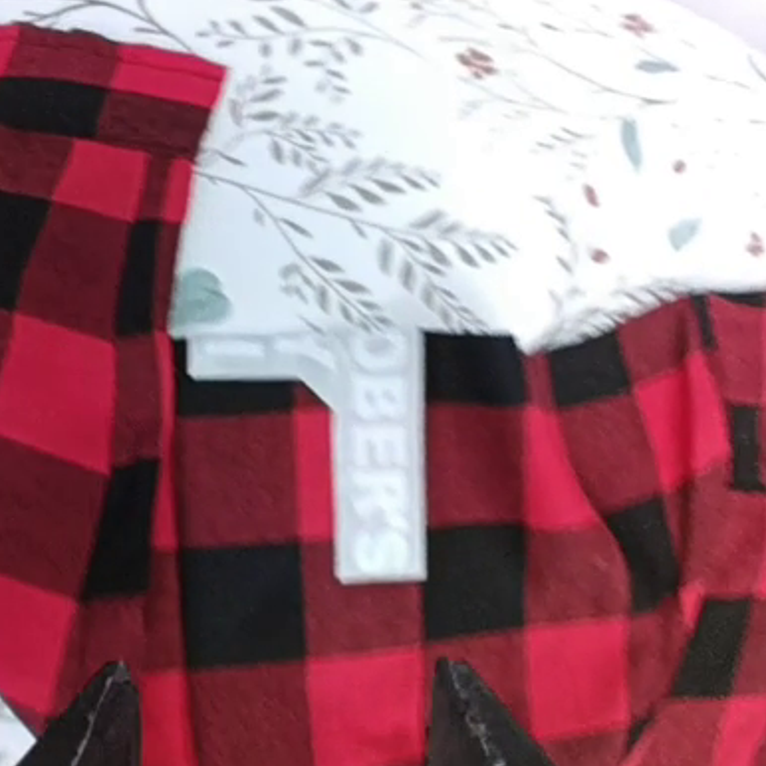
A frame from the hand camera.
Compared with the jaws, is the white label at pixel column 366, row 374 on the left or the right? right
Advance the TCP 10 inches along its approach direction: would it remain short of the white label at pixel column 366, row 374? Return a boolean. false
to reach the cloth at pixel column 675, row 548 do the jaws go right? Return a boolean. true
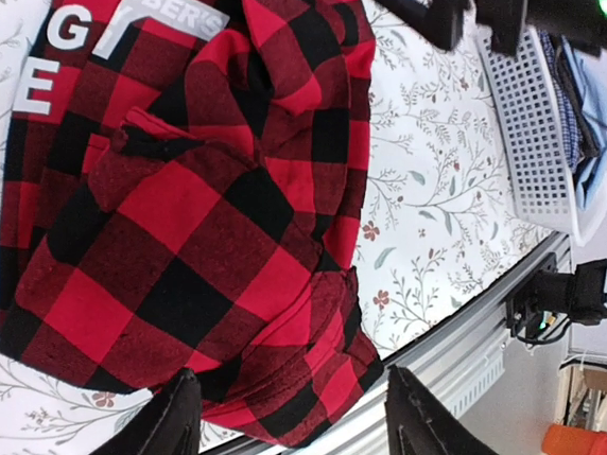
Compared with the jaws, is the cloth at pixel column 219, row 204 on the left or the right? left
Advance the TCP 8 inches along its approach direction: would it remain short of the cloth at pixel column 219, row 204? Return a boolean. false
